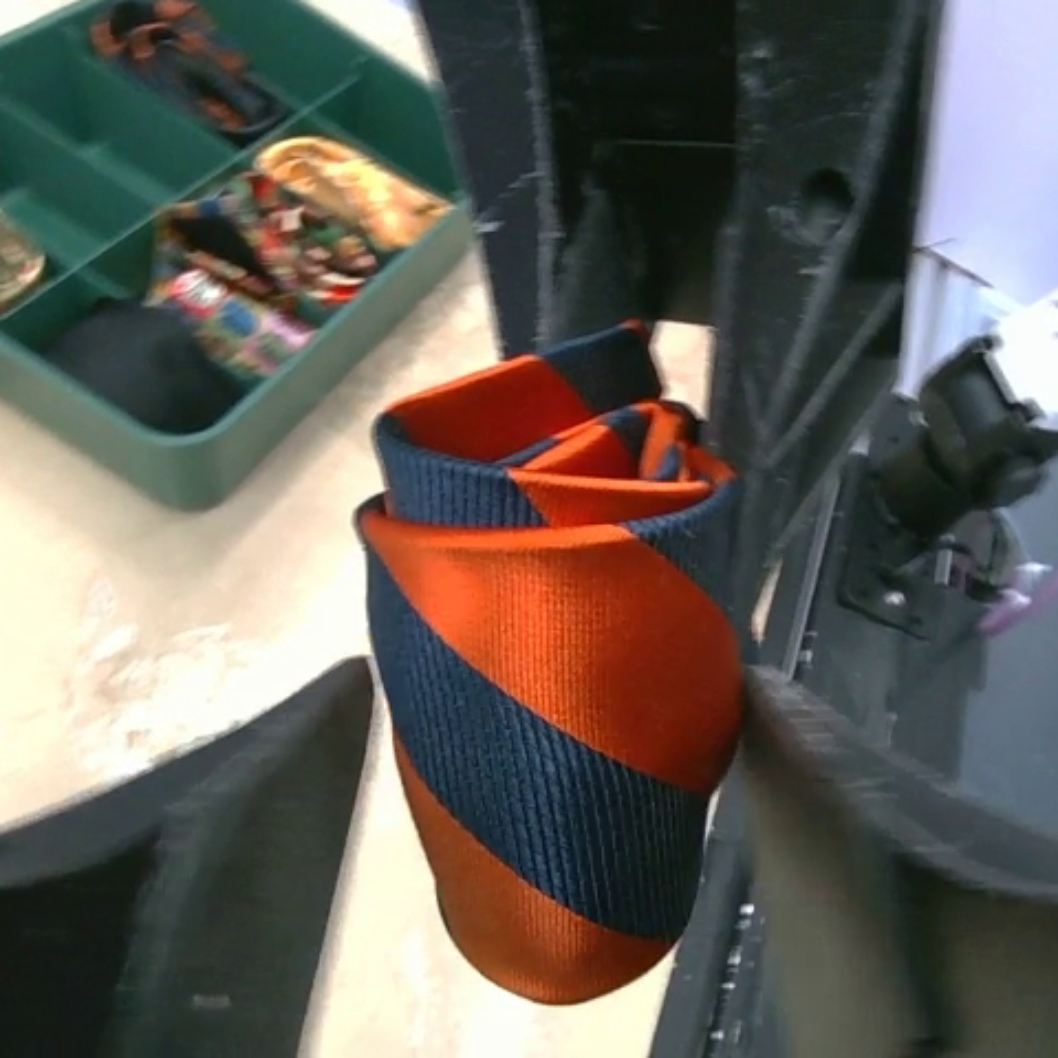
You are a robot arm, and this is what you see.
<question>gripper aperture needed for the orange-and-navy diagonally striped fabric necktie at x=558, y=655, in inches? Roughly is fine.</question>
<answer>About 2 inches, judging by the image.</answer>
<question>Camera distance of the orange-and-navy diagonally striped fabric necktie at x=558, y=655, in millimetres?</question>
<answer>Roughly 97 millimetres from the viewpoint.</answer>
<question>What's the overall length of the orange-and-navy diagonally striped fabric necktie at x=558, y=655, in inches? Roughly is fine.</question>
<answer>It's 4 inches long.</answer>
